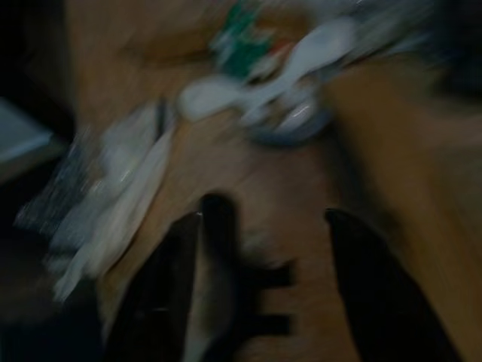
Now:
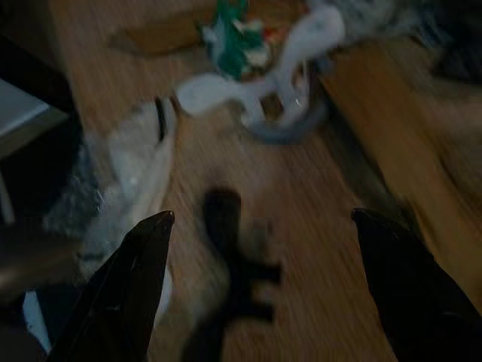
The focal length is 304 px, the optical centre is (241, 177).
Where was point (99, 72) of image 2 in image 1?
[106, 75]
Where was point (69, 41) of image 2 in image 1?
[81, 48]
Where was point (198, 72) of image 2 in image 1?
[203, 77]
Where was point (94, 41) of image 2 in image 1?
[105, 48]
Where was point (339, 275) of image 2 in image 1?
hidden
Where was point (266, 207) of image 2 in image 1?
[263, 215]
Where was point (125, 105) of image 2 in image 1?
[128, 105]
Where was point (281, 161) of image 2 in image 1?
[280, 170]
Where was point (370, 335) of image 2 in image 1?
hidden
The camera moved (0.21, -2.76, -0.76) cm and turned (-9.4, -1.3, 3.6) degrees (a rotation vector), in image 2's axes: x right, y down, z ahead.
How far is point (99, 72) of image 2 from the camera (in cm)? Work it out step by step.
Match in image 1: (106, 75)
Lens distortion: small
Corrected for the turn = (106, 75) rotated by (9.4, 1.3, -3.6) degrees = (97, 27)
Parallax in y = 27 - 72 = -45 px
Pixels from centre = 27 - 177 = -150 px
Depth = (focal length * move down - pixels from centre * move ahead) / parallax = (304 * (-2.76) - (-150) * (-0.76)) / (-45) = (-839.04 - 114) / (-45) = -953.04 / (-45) = 21.2 cm
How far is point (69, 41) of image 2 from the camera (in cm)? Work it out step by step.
Match in image 1: (81, 48)
Lens distortion: small
Corrected for the turn = (81, 48) rotated by (9.4, 1.3, -3.6) degrees = (66, -2)
Parallax in y = -2 - 41 = -43 px
Pixels from centre = -2 - 177 = -179 px
Depth = (focal length * move down - pixels from centre * move ahead) / parallax = (304 * (-2.76) - (-179) * (-0.76)) / (-43) = (-839.04 - 136.04) / (-43) = -975.08 / (-43) = 22.7 cm
